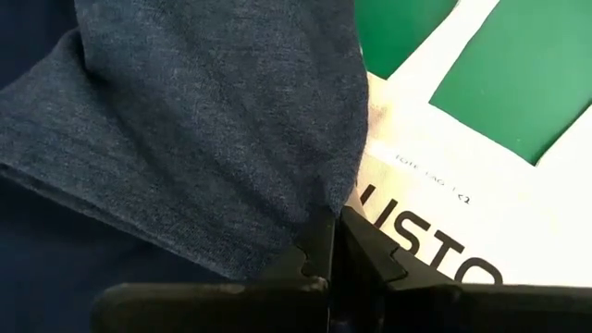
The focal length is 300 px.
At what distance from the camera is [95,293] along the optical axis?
0.152 meters

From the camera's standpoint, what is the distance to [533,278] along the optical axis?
19.0 cm

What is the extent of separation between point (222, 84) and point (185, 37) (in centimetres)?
3.2

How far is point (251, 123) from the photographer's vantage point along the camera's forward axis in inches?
5.78

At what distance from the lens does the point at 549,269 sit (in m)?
0.190

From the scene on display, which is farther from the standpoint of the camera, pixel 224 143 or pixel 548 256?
pixel 548 256

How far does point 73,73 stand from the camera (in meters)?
0.149

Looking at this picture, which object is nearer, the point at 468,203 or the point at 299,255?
the point at 299,255

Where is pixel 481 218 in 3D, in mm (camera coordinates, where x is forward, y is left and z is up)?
(203, -125, -34)

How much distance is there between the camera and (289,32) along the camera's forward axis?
0.517 ft

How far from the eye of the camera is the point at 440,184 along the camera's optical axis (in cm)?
21.1

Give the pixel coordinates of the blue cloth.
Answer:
(193, 129)

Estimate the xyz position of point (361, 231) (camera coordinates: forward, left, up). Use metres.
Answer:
(0.084, -0.017, -0.017)

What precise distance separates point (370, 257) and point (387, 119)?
0.175 m

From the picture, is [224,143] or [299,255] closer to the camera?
[299,255]

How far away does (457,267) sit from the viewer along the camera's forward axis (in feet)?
0.648

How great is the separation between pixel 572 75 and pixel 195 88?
264 millimetres

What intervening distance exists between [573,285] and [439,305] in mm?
225
